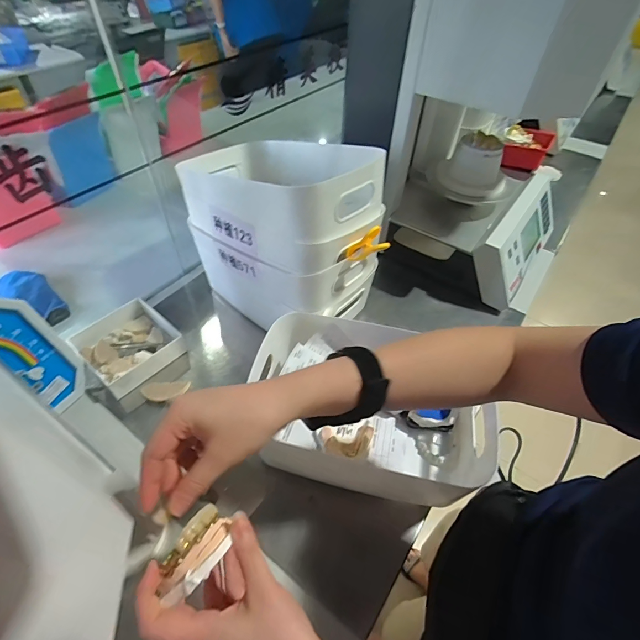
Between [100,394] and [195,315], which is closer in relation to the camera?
[100,394]

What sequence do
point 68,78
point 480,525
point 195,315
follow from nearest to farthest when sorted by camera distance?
point 480,525 → point 195,315 → point 68,78

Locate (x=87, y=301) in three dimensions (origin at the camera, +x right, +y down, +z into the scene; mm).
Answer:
(-452, -36, 730)

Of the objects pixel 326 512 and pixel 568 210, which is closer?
pixel 326 512

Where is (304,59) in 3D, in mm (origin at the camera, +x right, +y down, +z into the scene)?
(-33, -540, 780)

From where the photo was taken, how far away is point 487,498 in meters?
0.432

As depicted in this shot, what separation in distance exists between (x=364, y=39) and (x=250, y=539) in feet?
2.358

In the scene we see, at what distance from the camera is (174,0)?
2.102 m

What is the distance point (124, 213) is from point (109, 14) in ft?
6.396

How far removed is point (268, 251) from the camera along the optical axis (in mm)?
522

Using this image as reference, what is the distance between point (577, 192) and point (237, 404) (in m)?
1.150

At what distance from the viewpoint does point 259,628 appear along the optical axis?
0.801ft

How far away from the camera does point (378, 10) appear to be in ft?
1.917

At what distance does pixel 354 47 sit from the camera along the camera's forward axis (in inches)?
24.98

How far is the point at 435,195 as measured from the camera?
766 millimetres

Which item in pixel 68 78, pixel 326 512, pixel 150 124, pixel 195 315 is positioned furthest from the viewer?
pixel 68 78

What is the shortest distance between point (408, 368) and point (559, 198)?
996mm

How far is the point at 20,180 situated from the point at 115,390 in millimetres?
303

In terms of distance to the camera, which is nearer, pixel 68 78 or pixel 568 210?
pixel 568 210

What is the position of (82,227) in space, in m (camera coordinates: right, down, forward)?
(-0.542, -0.210, 0.857)

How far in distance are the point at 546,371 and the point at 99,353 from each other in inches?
24.19

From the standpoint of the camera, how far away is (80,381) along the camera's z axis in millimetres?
583

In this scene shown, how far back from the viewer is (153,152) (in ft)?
3.461
